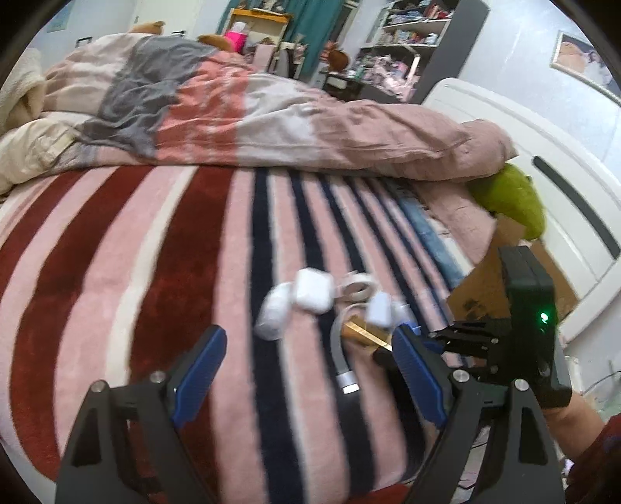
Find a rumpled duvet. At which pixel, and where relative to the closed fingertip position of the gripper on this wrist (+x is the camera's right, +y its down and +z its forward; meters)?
(272, 120), offset (-0.072, -0.308, 0.266)

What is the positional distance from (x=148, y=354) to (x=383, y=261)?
0.336 meters

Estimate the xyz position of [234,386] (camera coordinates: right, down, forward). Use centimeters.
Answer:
(-6.1, 10.0, 16.8)

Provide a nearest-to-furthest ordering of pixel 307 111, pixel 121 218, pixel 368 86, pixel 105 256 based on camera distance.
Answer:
pixel 105 256, pixel 121 218, pixel 307 111, pixel 368 86

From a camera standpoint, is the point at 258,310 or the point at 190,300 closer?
the point at 190,300

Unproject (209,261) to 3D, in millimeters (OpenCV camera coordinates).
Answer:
(-109, -1, 244)

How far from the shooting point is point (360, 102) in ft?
1.764

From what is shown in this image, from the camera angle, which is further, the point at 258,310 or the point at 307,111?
the point at 307,111

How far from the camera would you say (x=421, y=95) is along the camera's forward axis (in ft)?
3.737

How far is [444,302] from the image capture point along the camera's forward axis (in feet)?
1.143

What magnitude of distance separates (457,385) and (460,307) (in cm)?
32.1

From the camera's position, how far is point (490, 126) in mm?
490

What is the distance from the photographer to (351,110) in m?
0.475

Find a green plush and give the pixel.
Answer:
(512, 202)

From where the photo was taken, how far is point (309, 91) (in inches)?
19.93

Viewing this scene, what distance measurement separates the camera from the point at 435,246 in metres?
0.475

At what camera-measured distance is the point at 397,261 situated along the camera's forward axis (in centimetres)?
37.7

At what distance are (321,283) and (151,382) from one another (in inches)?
8.59

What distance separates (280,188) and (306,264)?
18.2cm
